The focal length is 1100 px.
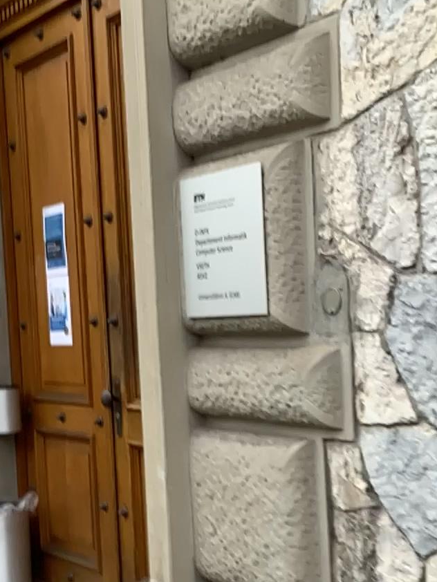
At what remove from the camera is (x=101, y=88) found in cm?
432

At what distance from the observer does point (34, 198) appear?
16.3ft

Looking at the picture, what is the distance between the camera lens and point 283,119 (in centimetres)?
291

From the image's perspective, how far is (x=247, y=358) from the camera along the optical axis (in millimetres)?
3027

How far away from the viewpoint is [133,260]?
331cm

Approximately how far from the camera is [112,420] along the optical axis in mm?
4298

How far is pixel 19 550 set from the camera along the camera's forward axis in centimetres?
485

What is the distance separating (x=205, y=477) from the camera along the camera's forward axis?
320 cm

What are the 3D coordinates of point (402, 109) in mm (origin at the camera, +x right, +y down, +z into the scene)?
(427, -419, 2599)

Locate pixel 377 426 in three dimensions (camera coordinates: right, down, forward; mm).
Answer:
(386, 329, 2680)

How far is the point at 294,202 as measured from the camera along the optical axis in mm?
2886

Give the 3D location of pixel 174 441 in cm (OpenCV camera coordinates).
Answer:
(-13, 45, 328)
